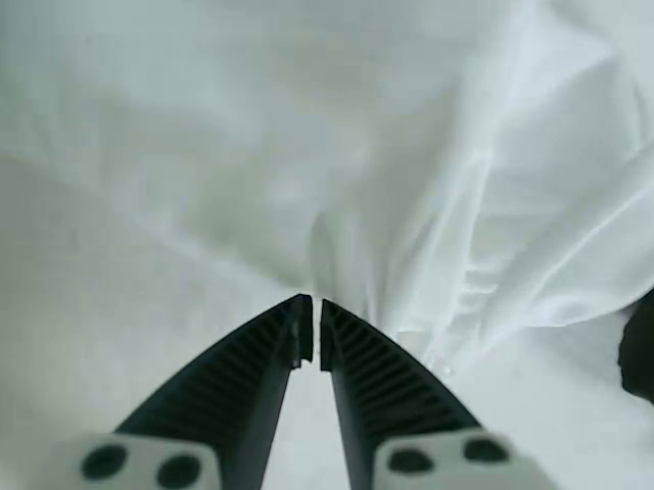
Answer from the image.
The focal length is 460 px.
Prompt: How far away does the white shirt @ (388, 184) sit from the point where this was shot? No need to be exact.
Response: 14 cm

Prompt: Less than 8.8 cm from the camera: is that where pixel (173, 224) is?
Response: No

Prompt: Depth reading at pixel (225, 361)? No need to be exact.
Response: 10 cm

